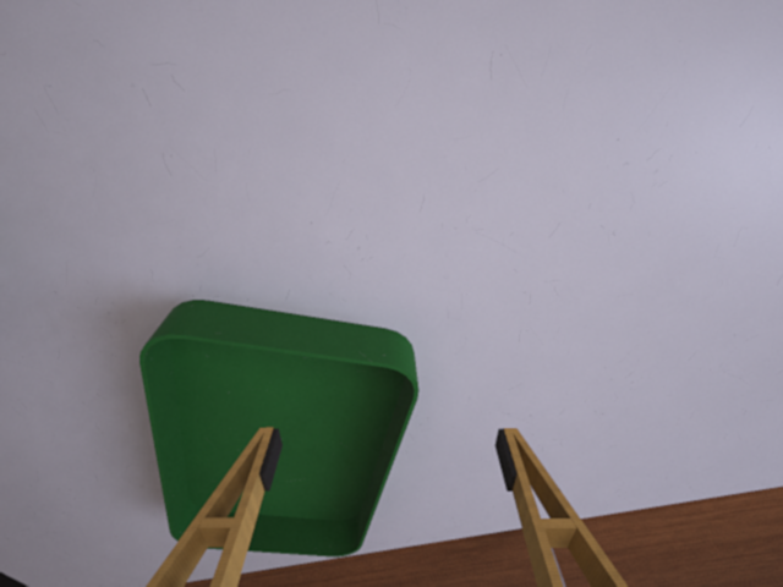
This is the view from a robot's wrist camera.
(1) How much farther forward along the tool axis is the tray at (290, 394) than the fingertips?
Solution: 127 millimetres
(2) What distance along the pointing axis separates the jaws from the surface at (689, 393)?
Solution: 141 millimetres
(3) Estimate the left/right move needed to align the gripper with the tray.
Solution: 74 millimetres left
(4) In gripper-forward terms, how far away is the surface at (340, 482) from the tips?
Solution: 131 millimetres
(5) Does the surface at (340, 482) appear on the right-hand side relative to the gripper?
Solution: no
